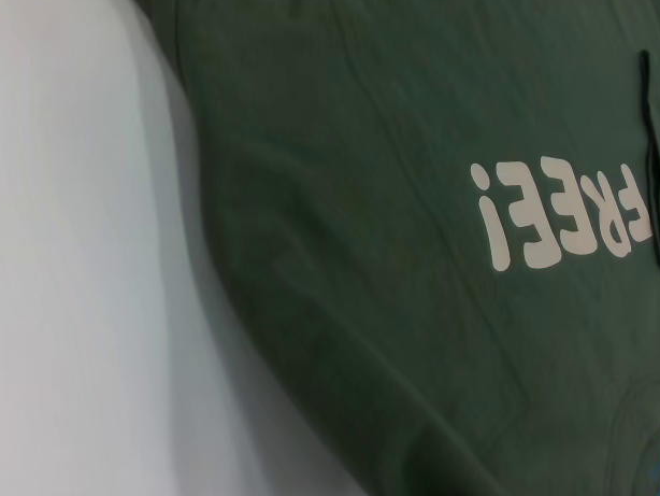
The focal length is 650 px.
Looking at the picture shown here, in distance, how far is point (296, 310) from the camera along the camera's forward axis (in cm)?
19.8

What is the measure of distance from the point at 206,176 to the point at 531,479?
0.168 meters

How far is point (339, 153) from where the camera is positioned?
0.775 feet

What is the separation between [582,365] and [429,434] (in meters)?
0.120

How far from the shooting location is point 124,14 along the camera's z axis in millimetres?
204

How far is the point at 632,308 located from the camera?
0.350 metres

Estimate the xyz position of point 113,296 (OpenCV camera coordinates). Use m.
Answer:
(-0.058, 0.013, 0.175)

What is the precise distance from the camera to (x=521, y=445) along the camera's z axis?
25.6 cm

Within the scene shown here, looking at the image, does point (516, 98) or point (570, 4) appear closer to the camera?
point (516, 98)

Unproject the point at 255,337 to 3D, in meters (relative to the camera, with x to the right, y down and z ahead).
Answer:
(-0.022, 0.027, 0.196)

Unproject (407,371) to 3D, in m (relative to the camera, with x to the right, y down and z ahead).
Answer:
(0.027, 0.043, 0.227)

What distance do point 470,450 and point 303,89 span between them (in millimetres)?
142

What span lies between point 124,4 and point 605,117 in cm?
30.1

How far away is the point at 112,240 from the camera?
180 mm

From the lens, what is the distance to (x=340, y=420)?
197 mm

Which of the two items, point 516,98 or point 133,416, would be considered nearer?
point 133,416

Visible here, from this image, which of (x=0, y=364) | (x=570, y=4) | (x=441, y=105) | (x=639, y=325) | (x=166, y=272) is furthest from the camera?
(x=570, y=4)

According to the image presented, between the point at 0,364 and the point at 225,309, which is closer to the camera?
the point at 0,364

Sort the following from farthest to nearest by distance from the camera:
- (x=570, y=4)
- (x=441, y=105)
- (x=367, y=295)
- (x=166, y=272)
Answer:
(x=570, y=4) > (x=441, y=105) > (x=367, y=295) > (x=166, y=272)

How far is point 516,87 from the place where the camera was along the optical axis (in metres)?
0.341

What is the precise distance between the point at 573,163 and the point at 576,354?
11.2 cm

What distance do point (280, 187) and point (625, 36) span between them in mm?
353

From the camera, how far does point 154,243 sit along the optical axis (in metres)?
0.187
